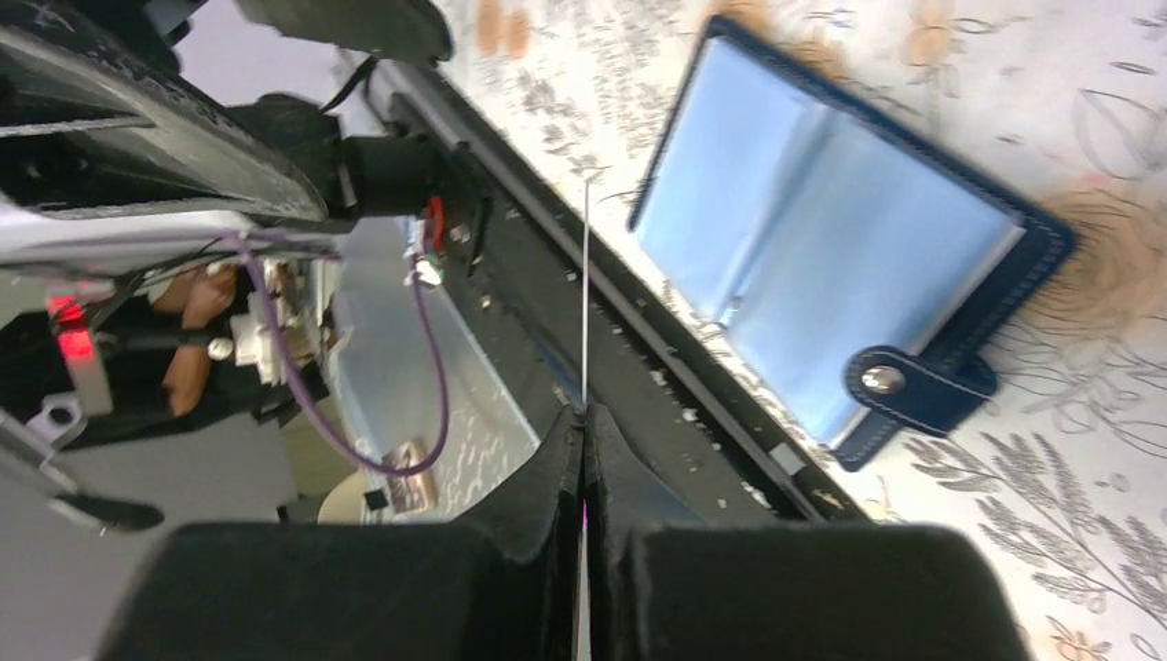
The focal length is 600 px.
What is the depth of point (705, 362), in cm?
28.1
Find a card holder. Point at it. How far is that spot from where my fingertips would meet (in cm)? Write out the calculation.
Where the fingertips would meet: at (585, 410), depth: about 14.9 cm
Card holder: at (833, 240), depth: about 20.1 cm
Forward = object depth - fingertip depth = 20.1 - 14.9 = 5.2 cm
Right of the fingertips: about 8.4 cm
Down from the fingertips: about -5.1 cm
Distance = sqrt(forward^2 + right^2 + down^2) = sqrt(5.2^2 + 8.4^2 + (-5.1)^2) = 11.1 cm
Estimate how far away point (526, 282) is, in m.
0.395
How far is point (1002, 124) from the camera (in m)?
0.167
